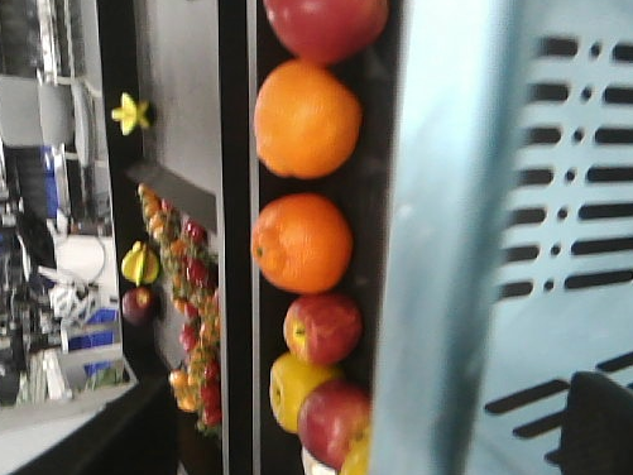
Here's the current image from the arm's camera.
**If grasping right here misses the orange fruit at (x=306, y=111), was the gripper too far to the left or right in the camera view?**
Right.

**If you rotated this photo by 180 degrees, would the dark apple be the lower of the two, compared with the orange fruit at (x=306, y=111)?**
No.

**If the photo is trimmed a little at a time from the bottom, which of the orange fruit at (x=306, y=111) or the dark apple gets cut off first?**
The dark apple.

